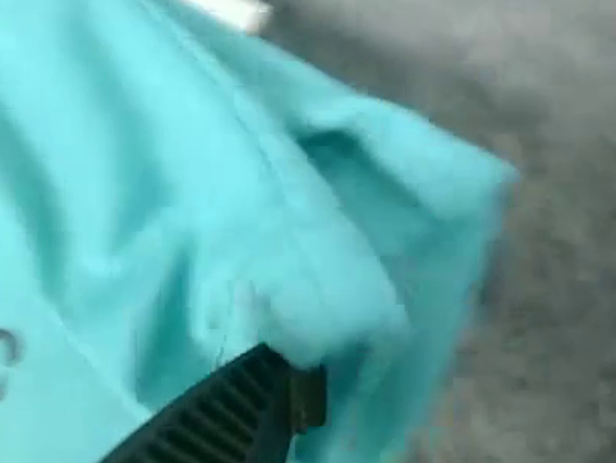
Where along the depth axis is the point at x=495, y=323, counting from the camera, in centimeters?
15 cm
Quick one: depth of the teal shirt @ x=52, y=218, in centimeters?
13 cm
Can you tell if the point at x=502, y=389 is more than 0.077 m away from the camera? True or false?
True
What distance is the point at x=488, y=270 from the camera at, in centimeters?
15 cm
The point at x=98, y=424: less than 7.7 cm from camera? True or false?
False
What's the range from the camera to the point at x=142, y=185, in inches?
5 in
